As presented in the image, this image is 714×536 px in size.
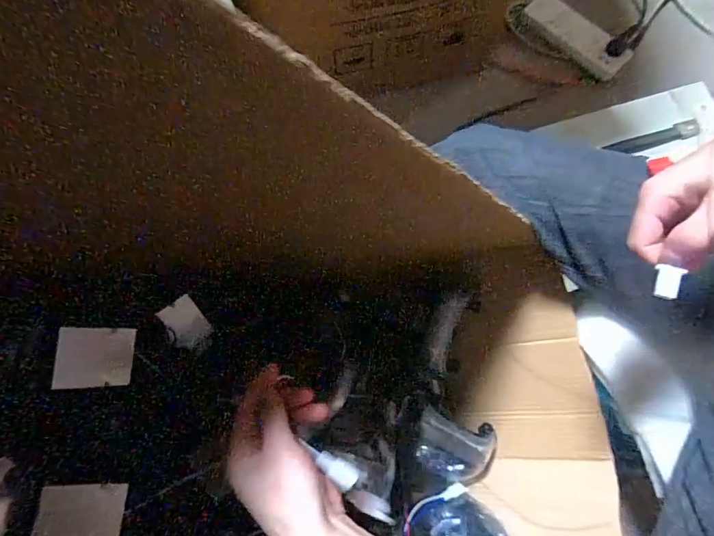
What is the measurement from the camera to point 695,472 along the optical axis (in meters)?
0.390

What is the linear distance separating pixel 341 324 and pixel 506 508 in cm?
31.5

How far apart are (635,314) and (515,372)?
161mm

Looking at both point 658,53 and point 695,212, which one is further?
point 658,53

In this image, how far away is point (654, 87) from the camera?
87.6cm

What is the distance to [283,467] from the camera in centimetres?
24.5

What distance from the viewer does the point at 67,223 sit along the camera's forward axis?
447 millimetres

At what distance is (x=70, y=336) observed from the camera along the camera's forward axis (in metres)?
0.421

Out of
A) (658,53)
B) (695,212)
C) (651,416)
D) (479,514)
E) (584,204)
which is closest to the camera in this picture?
(695,212)

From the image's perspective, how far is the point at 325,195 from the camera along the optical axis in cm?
50.3

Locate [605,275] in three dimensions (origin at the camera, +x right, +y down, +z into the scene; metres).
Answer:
(0.257, 0.008, 0.428)

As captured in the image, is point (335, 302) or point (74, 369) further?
point (335, 302)

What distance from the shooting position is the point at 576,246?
16.67 inches

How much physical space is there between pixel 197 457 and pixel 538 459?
423 millimetres

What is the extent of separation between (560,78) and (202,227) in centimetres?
76.3

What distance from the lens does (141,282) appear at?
19.71 inches

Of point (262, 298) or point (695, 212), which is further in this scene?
point (262, 298)

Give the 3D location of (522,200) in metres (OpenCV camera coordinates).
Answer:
(0.167, -0.068, 0.419)

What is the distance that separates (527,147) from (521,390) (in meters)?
0.309

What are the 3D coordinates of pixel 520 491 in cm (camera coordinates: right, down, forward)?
(20.8, 28.5, 52.8)

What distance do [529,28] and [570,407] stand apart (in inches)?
29.09

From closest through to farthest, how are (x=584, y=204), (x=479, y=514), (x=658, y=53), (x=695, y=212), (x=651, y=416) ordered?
1. (x=695, y=212)
2. (x=584, y=204)
3. (x=651, y=416)
4. (x=479, y=514)
5. (x=658, y=53)

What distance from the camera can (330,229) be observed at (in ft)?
1.729
